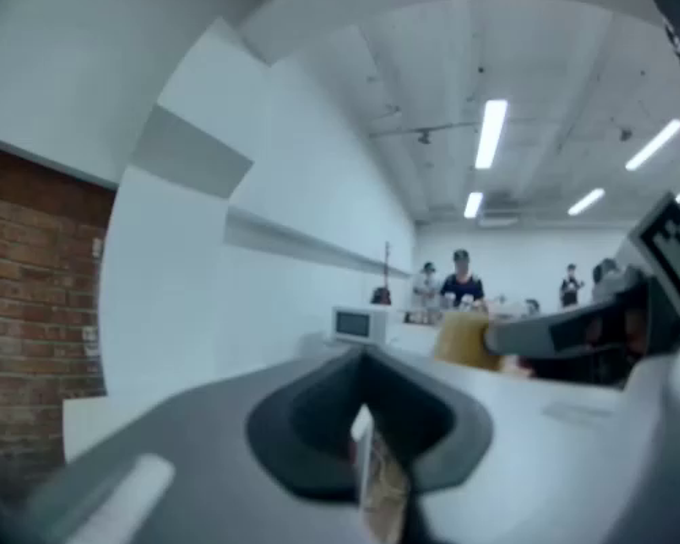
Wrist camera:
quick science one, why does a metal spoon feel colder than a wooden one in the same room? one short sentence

Metal conducts heat away from your hand faster than wood does.

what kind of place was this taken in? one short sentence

It's a big indoor room with white walls, strip lights on the ceiling and some exposed brick.

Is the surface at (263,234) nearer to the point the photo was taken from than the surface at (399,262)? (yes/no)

yes

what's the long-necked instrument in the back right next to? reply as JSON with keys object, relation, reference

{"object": "long-necked instrument", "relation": "next to", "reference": "white wall"}

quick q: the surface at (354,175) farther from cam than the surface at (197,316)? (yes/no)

yes

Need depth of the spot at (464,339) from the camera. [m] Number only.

0.15

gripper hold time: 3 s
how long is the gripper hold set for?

3 s

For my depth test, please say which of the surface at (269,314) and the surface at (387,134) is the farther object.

surface at (387,134)

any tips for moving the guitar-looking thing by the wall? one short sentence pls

Hold it by the neck while supporting the body, and don't let it knock against anything.

